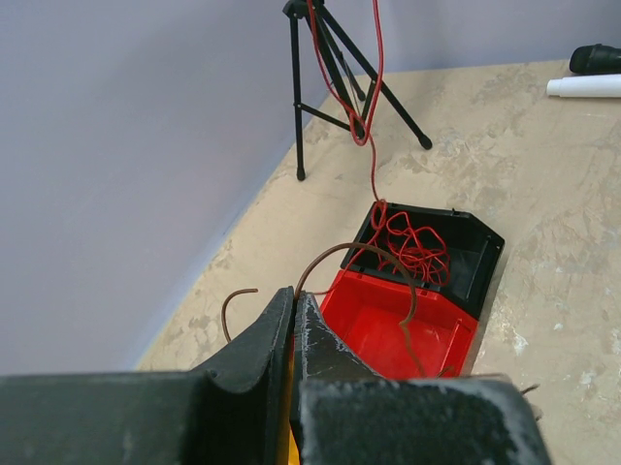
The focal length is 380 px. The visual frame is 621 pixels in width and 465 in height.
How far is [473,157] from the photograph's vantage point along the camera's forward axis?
0.638 m

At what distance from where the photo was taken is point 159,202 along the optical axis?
0.696m

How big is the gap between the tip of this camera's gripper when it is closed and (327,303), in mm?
351

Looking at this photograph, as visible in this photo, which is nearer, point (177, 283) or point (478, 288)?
point (478, 288)

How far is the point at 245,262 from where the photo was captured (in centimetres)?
71.8

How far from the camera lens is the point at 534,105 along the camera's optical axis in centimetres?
65.2

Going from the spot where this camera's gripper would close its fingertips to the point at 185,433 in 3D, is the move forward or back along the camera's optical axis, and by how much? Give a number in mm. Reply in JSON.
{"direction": "back", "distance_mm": 116}

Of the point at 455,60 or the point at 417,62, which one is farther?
the point at 417,62

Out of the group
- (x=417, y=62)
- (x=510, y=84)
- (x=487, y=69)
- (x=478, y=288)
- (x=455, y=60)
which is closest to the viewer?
(x=478, y=288)

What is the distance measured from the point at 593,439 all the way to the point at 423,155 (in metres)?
0.481

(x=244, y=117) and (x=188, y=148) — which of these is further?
(x=244, y=117)

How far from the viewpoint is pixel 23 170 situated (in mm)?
533

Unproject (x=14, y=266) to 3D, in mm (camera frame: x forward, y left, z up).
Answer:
(544, 440, -45)

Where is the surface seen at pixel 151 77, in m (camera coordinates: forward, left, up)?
(0.646, 0.284, 0.274)

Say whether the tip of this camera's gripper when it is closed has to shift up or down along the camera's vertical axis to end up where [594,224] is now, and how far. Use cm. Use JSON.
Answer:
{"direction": "up", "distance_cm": 3.9}

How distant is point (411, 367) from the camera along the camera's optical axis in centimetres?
47.5

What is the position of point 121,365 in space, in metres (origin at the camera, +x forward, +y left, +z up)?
(0.684, 0.356, -0.238)

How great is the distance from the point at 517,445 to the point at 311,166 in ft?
2.616

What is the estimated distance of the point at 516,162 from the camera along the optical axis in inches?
23.46

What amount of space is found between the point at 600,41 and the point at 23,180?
3.135ft

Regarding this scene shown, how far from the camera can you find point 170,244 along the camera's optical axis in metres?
0.724

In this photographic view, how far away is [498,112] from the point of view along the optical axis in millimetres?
678

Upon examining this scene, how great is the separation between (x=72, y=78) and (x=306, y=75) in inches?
21.10

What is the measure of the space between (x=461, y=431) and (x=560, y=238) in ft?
1.832

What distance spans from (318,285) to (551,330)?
32.5cm

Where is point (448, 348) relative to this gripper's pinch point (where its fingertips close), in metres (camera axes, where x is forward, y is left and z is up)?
(0.281, -0.159, -0.104)

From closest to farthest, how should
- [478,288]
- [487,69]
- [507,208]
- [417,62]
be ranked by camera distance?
1. [478,288]
2. [507,208]
3. [487,69]
4. [417,62]
